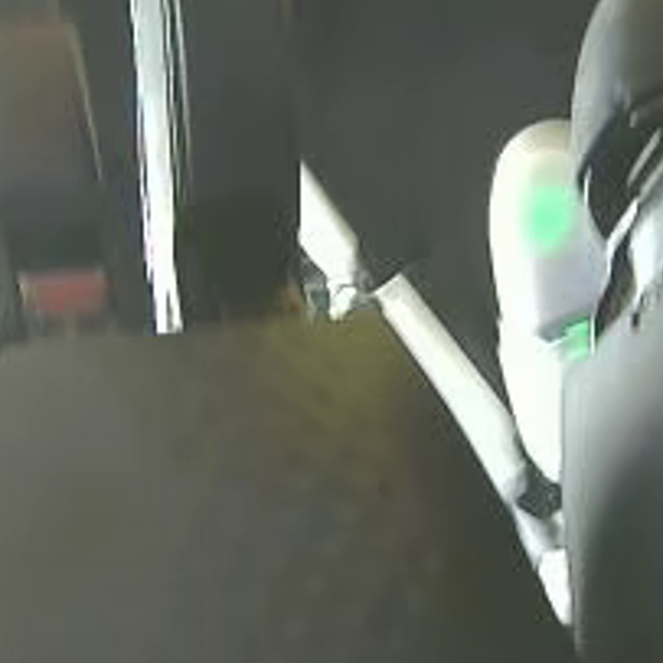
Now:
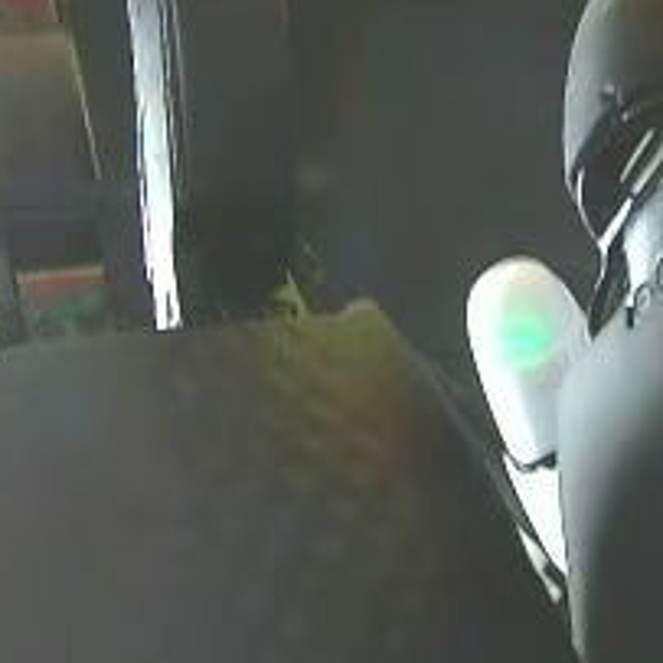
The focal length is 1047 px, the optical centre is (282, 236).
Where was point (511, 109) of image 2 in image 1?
[519, 95]
